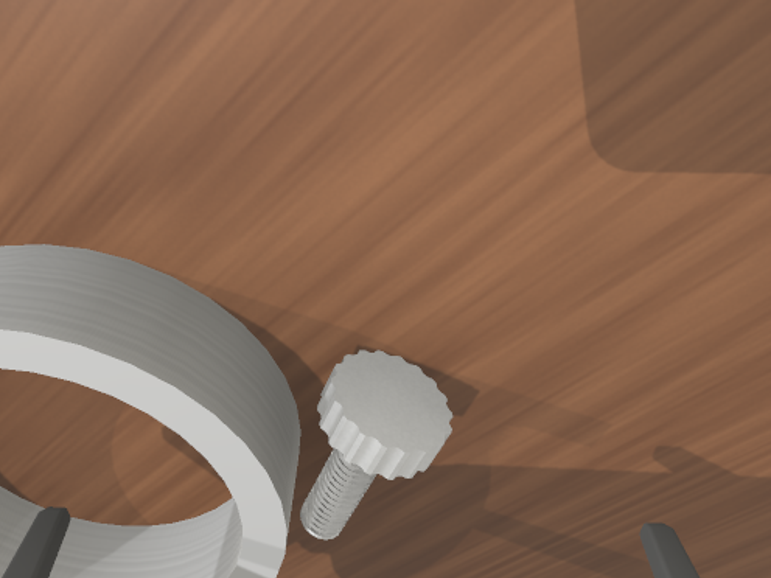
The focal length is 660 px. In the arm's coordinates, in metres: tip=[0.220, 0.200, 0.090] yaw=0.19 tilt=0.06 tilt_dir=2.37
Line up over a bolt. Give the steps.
Bolt: pixel (372, 434)
Where the gripper would land: (353, 469)
Error right in the picture ≈ 0.003 m
Error up in the picture ≈ 0.018 m
Picture right, in the arm's axes = (cos(yaw), sin(yaw)) = (cos(0.19), sin(0.19)) = (0.982, 0.189)
Picture up, in the arm's axes = (-sin(yaw), cos(yaw)) = (-0.189, 0.982)
Move = error right × picture right + error up × picture up = 0.003 × (0.982, 0.189) + 0.018 × (-0.189, 0.982) = (0.000, 0.018) m
Goal = tip + move = (0.220, 0.200) + (0.000, 0.018) = (0.220, 0.218) m
Distance to move = √(0.000² + 0.018²) = 0.018 m
Already lined up (within 0.02 m)? 0.018 < 0.02, so yes
